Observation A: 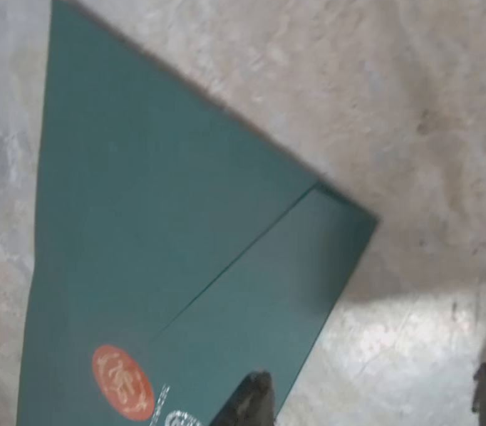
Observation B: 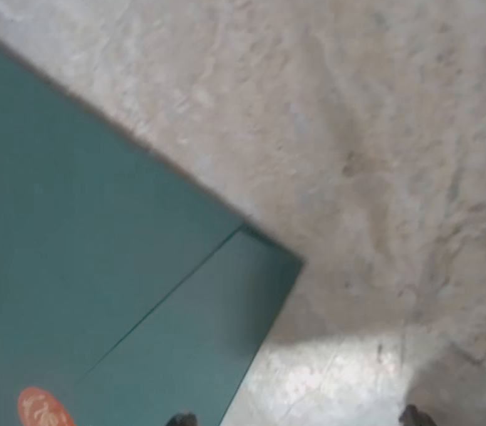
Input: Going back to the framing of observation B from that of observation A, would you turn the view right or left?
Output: right
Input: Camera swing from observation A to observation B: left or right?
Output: right
